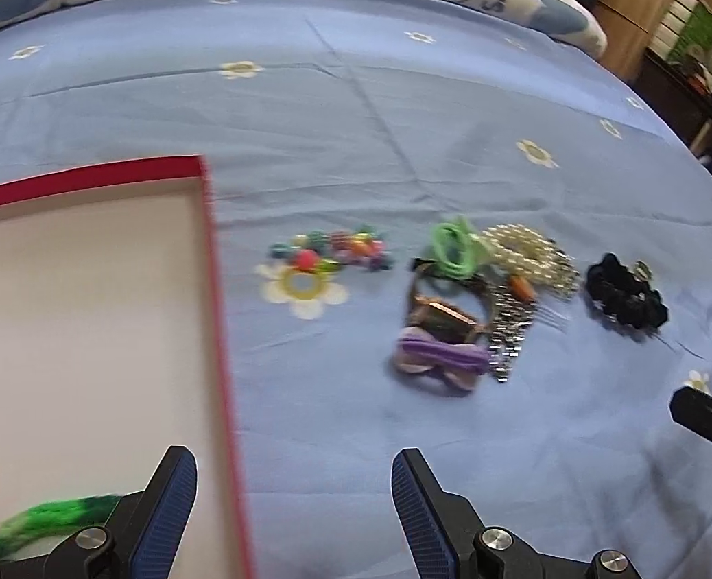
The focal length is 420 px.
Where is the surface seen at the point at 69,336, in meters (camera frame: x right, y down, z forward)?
(-0.150, 0.021, 0.185)

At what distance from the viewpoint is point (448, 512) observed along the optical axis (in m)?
0.084

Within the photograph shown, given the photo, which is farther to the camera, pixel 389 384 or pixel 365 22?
pixel 365 22

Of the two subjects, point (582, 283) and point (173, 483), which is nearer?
point (173, 483)

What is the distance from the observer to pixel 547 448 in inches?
8.04

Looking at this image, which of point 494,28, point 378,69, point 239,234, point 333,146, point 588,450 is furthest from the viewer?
point 494,28

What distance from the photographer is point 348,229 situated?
0.916 feet

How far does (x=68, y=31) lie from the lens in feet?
1.471

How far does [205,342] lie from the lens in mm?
202

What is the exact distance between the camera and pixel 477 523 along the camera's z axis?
0.081 meters

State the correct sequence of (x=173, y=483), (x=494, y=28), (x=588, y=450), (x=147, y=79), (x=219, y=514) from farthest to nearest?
(x=494, y=28) > (x=147, y=79) > (x=588, y=450) > (x=219, y=514) > (x=173, y=483)

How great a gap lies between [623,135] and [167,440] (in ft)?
2.570

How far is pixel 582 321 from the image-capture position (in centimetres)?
27.9

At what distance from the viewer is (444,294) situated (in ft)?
0.857

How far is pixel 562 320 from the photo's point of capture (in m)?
0.274

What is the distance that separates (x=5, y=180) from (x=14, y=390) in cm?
20.3

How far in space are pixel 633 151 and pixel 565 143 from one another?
0.213m

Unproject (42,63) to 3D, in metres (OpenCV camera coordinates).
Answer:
(-0.378, -0.314, 0.376)

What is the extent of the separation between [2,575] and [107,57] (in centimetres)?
53.9

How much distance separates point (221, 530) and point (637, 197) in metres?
0.568

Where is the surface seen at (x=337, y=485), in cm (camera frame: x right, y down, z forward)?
(-0.6, 8.5, 17.1)

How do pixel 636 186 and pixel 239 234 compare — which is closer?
pixel 239 234

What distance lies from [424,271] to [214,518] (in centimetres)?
18.6
